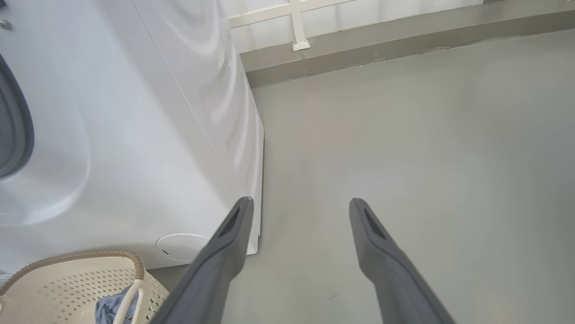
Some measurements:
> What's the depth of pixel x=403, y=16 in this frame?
~0.997m.
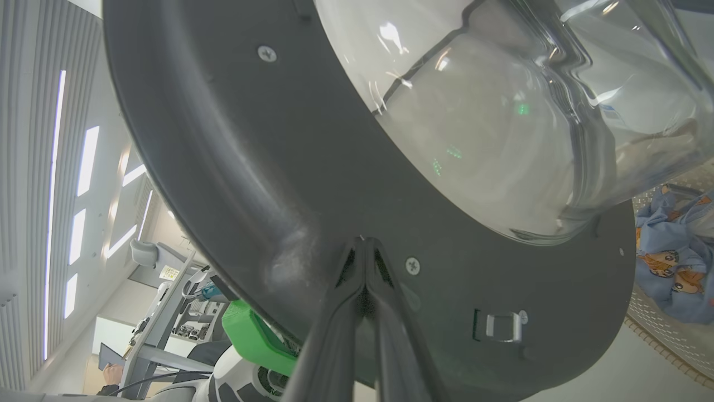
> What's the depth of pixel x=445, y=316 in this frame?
~0.121m.
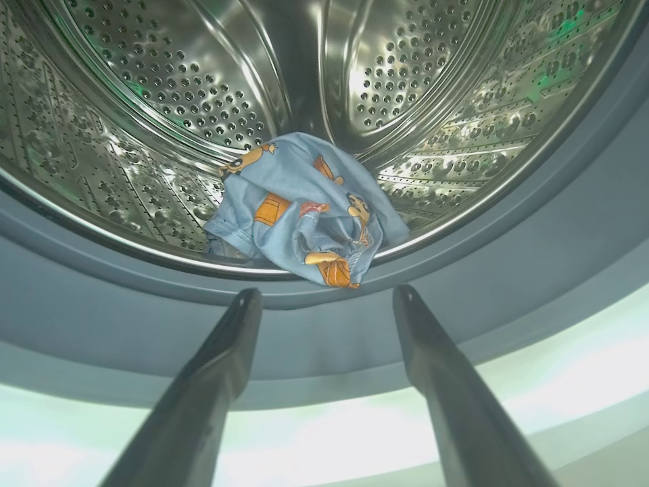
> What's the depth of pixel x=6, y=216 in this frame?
~0.143m.
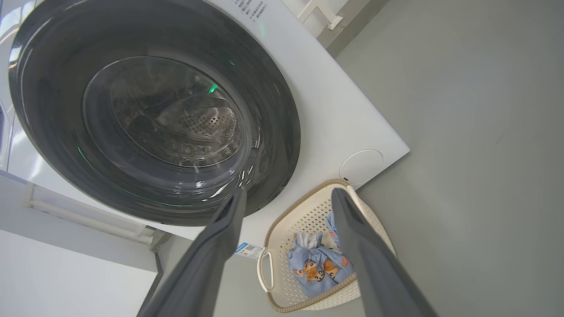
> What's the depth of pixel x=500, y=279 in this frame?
~0.299m.
